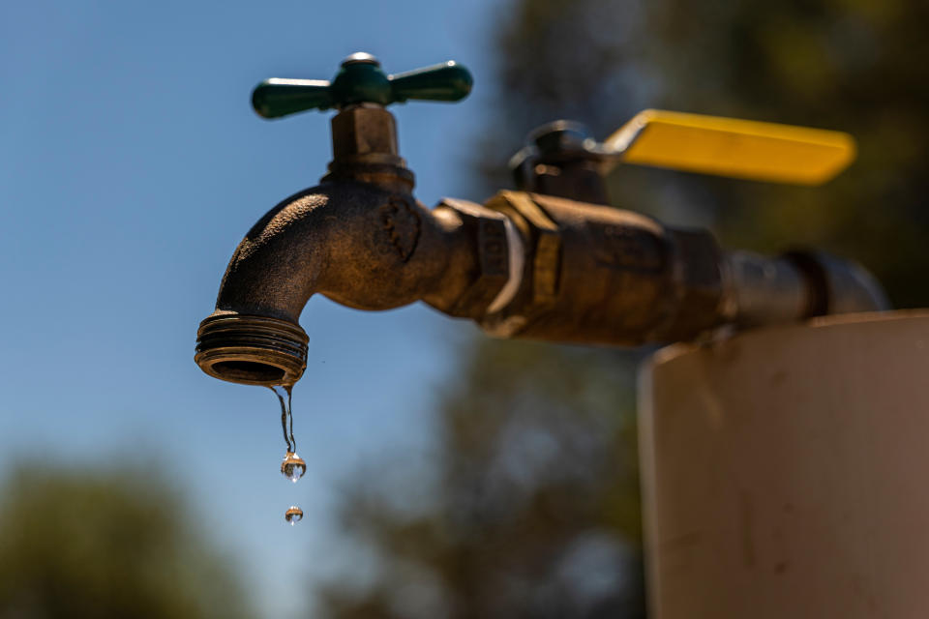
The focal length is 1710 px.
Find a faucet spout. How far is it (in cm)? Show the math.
Position in the image: (331, 265)
Opposite edges: (197, 335), (494, 213)
Span in pixels = √((494 − 197)² + (335 − 213)²) = 321 px
Physical span ≈ 7.5 cm
Distance from the camera = focal length × physical span / span in pixels = 1710 × 7.5 / 321 = 40.0 cm
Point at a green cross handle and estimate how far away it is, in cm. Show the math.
Position in the image: (360, 87)
Opposite edges: (252, 97), (470, 77)
Span in pixels = √((470 − 252)² + (97 − 77)²) = 219 px
Physical span ≈ 5.4 cm
Distance from the camera = focal length × physical span / span in pixels = 1710 × 5.4 / 219 = 42.2 cm
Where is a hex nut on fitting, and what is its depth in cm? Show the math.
Position in the image: (486, 255)
Opposite edges: (479, 204), (483, 315)
Span in pixels = √((483 − 479)² + (315 − 204)²) = 111 px
Physical span ≈ 2.8 cm
Distance from the camera = focal length × physical span / span in pixels = 1710 × 2.8 / 111 = 43.1 cm
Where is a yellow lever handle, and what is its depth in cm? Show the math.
Position in the image: (732, 148)
Opposite edges: (610, 136), (854, 158)
Span in pixels = √((854 − 610)² + (158 − 136)²) = 245 px
Physical span ≈ 7.4 cm
Distance from the camera = focal length × physical span / span in pixels = 1710 × 7.4 / 245 = 51.6 cm
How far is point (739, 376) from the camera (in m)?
0.461
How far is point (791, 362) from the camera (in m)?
0.450
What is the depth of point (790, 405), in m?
0.447
